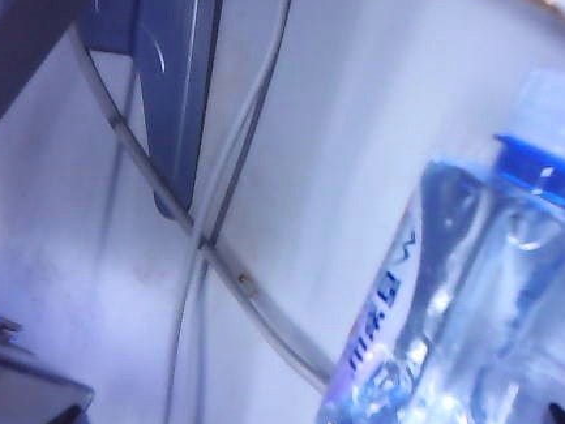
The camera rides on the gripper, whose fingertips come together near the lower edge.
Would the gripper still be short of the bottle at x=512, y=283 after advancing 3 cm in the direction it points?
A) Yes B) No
A
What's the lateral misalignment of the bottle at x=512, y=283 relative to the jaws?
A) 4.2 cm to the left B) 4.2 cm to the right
B
